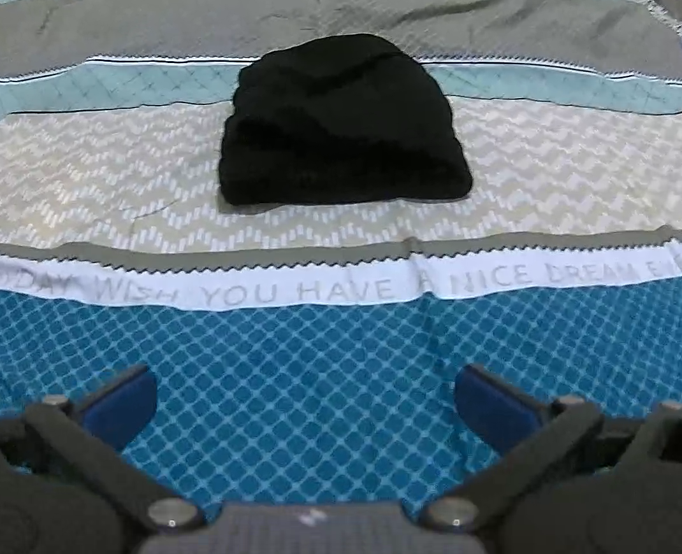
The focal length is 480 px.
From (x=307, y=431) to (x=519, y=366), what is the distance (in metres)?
0.135

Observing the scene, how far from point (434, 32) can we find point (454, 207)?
0.355 m

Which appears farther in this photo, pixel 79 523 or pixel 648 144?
pixel 648 144

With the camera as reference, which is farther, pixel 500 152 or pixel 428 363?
pixel 500 152

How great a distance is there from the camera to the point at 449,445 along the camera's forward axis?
0.790 ft

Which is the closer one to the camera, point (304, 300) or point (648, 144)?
point (304, 300)

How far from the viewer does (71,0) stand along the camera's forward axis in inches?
23.71

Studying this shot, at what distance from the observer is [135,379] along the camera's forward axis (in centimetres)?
11.8

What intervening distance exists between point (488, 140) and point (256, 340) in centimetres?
32.9

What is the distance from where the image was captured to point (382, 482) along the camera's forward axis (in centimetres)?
22.6

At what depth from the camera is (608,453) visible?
85mm

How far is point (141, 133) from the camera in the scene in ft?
1.525

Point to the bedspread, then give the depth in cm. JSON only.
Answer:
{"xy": [300, 395], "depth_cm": 26.5}

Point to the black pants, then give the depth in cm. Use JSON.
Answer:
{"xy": [341, 124], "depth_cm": 36.7}

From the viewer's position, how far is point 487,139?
470 millimetres

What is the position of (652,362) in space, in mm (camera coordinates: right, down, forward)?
(215, 60, 271)

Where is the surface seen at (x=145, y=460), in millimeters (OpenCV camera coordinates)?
(-104, 100, 227)

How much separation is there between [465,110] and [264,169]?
279mm

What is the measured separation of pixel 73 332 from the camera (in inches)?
11.05
